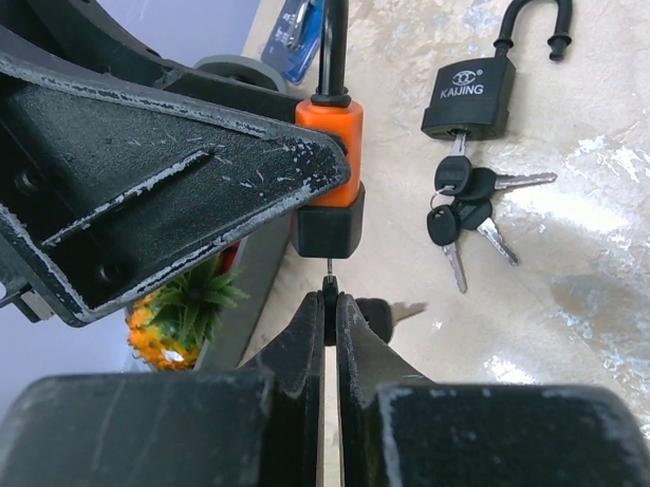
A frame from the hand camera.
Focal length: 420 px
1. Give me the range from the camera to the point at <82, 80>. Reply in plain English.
Approximately 97 millimeters.
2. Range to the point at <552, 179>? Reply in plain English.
251 millimeters.
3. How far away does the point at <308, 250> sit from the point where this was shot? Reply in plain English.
Roughly 123 millimeters.
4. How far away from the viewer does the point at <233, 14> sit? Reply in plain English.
The camera is 552 millimeters from the point at <233, 14>.
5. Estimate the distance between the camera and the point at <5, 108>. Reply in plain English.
Its depth is about 104 millimeters.
